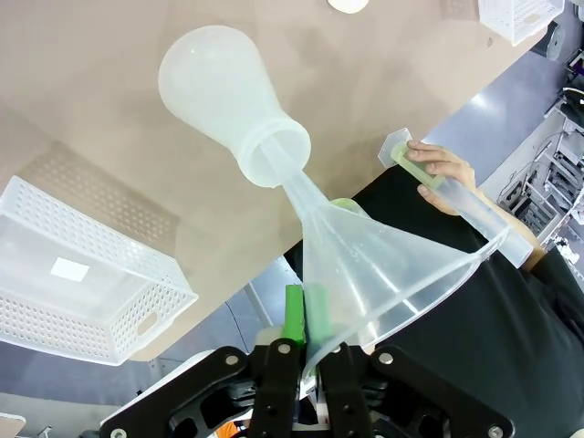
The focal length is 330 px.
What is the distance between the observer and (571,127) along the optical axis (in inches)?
131.92

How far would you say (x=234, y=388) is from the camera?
0.302 ft

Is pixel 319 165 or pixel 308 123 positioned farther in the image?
pixel 319 165

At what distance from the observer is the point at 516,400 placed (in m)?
0.37

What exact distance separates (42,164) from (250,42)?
0.817 ft

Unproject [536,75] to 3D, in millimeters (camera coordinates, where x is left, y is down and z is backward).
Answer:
(-2210, -1372, -2227)

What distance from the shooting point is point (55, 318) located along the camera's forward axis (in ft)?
1.29

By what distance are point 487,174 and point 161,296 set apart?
136.97 inches

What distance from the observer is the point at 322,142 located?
44.7 centimetres

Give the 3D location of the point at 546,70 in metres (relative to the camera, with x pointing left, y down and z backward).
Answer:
(-2.395, -1.471, -2.244)

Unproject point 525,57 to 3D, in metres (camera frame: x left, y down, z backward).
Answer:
(-1.865, -1.361, -1.963)

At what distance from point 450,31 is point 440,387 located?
0.50 meters

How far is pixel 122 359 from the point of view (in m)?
0.45

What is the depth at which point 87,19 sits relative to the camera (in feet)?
0.67

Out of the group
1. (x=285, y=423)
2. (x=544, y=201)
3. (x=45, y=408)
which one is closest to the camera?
(x=285, y=423)

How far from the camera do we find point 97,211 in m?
0.34

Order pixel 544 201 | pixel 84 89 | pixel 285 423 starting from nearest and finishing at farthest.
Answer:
pixel 285 423, pixel 84 89, pixel 544 201

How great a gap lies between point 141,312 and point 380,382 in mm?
459

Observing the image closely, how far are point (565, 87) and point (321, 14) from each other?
4.16 meters

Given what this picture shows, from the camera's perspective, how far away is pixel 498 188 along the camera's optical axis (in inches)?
138.71

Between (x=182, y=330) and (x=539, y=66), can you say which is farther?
(x=539, y=66)

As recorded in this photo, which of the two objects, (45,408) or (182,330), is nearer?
(182,330)

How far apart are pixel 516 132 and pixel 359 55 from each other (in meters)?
3.31
